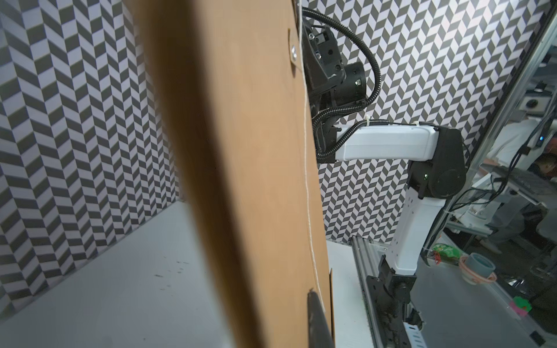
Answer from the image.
Input: depth from camera for the point at (72, 239)
Tell me briefly.
Output: 0.448 m from the camera.
Input: How far away does the point at (354, 222) sit from the point where this was shot? Tell me briefly.
Output: Estimated at 0.752 m.
Input: What's the depth of the point at (159, 333) in this frame? Answer in a sentence.
Output: I'd say 0.375 m.
Input: Work out how far the point at (108, 249) is from the camera's viewpoint. Answer in a sentence.
Output: It's roughly 0.521 m from the lens.
Input: how far is it the point at (439, 284) to the point at (137, 179)
Answer in a sentence.
Output: It's about 0.994 m.
